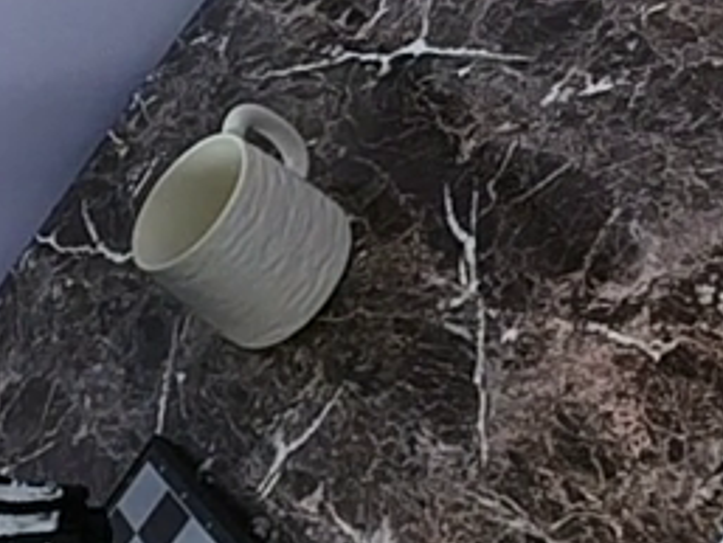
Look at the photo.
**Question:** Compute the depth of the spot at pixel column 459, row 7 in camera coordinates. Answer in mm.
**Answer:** about 606 millimeters

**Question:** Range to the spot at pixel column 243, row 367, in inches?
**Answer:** about 21.9 inches

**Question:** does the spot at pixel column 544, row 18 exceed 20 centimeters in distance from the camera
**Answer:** yes

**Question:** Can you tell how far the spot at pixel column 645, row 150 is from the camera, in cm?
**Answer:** about 44.2 centimeters

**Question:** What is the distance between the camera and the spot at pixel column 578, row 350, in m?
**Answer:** about 0.411 meters

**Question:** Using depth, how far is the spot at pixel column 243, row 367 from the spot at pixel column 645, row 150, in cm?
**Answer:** about 25.9 centimeters

